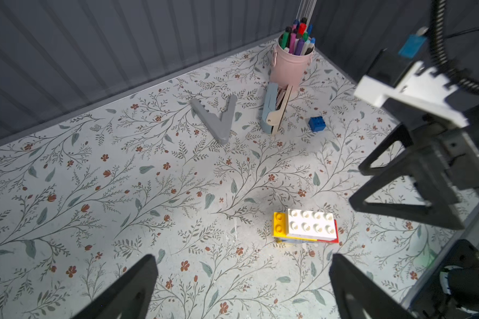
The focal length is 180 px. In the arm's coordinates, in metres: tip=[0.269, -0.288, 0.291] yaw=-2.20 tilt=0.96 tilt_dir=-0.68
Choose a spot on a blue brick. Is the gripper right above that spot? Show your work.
Blue brick: pixel (316, 123)
Going straight down, the gripper lands at: (231, 262)
Offset right in the picture ~ 0.213 m
Offset up in the picture ~ 0.300 m
Picture right, in the arm's axes = (cos(yaw), sin(yaw)) = (cos(-2.20), sin(-2.20)) = (-0.589, -0.808)
Picture up, in the arm's axes = (-sin(yaw), cos(yaw)) = (0.808, -0.589)
Move = offset right * picture right + offset up * picture up = 0.213 * (-0.589, -0.808) + 0.300 * (0.808, -0.589) = (0.117, -0.349) m
Target = tip + move = (0.269, -0.288) + (0.117, -0.349) = (0.386, -0.637) m
Distance to move = sqrt(0.117**2 + (-0.349)**2) = 0.368 m
Lined up (within 0.02 m)? 0.368 >= 0.02, so no
